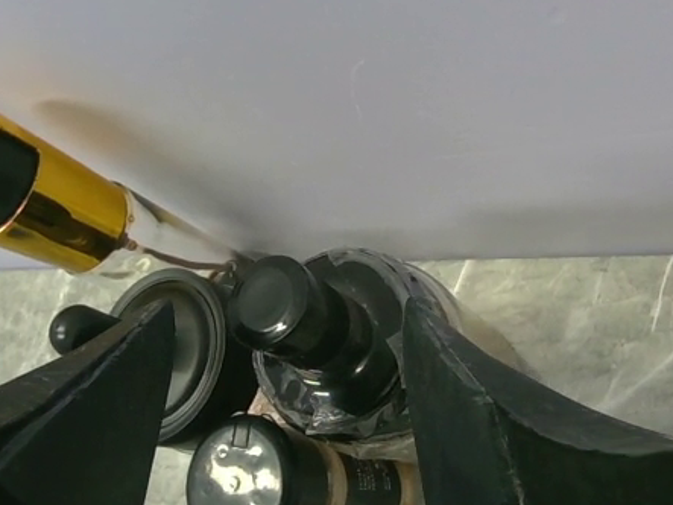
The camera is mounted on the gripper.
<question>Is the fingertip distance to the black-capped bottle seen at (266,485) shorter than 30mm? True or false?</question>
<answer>False</answer>
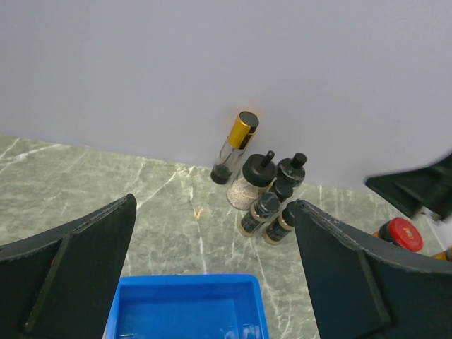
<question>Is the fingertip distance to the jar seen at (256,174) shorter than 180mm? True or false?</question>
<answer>False</answer>
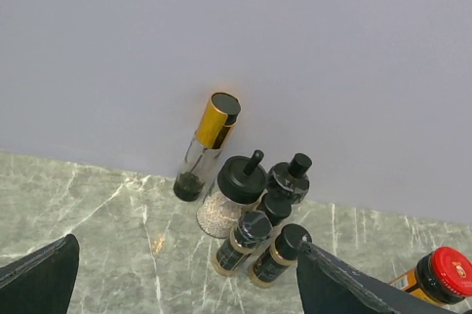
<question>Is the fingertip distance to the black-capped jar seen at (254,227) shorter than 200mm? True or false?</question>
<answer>False</answer>
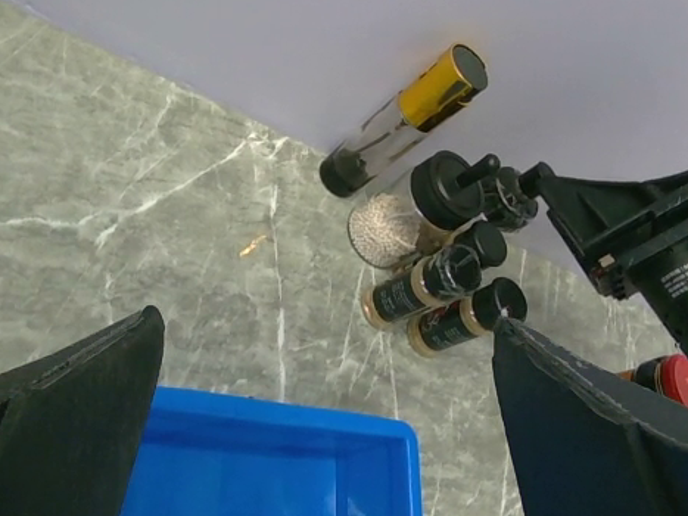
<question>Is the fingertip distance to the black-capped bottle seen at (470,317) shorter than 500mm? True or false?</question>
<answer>True</answer>
